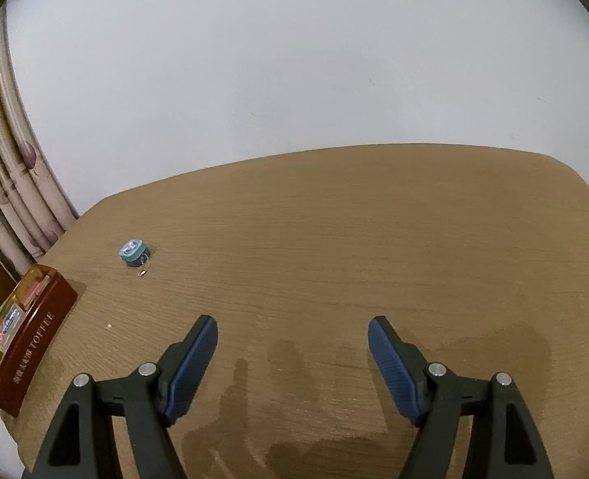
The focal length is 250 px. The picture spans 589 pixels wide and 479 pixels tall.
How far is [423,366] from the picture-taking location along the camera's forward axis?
0.232ft

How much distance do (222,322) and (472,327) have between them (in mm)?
194

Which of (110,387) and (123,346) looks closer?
(110,387)

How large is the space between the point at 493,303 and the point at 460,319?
0.04 meters

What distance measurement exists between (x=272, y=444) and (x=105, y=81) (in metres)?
0.70

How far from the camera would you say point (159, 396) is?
0.06 meters

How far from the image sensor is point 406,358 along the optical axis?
0.08m

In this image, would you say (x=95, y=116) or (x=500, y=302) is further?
(x=95, y=116)

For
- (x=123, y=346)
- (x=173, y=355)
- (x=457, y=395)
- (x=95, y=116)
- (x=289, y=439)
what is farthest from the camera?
(x=95, y=116)

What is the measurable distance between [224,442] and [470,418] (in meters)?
0.15

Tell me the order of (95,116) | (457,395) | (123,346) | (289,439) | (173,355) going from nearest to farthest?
(457,395), (173,355), (289,439), (123,346), (95,116)

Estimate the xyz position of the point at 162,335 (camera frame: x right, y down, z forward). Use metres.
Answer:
(-0.118, 0.086, 0.190)

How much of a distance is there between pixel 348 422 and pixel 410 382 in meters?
0.08

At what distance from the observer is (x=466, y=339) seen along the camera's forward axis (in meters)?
0.13

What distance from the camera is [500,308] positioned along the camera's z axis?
0.446ft

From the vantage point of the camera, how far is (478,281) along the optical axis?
6.33 inches

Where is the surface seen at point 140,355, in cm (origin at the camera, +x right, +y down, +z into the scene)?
(-13.6, 10.2, 17.3)

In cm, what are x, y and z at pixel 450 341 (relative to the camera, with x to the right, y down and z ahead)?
(10.6, 6.8, 13.5)

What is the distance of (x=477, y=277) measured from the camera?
0.16 metres

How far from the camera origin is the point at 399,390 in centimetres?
7.1

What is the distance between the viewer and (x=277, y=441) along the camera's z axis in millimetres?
111

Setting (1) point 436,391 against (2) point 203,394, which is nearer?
(1) point 436,391

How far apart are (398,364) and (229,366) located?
128 mm
